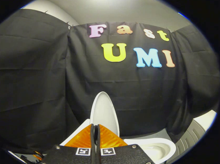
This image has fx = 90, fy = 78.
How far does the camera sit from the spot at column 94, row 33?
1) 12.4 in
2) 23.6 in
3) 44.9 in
3
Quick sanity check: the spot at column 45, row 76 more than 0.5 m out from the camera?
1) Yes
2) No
1
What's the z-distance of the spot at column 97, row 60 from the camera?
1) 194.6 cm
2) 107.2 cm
2
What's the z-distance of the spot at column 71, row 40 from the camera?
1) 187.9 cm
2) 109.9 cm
2
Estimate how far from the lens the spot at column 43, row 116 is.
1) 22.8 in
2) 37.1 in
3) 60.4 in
1
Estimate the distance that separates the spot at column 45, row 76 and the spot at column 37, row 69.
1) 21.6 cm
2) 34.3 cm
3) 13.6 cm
3
